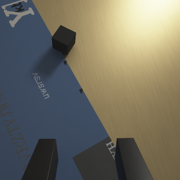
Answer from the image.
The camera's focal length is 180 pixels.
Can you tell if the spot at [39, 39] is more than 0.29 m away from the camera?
no

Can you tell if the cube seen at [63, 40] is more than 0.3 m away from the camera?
no

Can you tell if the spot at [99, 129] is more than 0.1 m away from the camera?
yes

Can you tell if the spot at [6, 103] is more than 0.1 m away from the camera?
yes

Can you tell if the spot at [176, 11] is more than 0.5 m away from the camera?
no

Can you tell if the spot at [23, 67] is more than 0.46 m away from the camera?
no

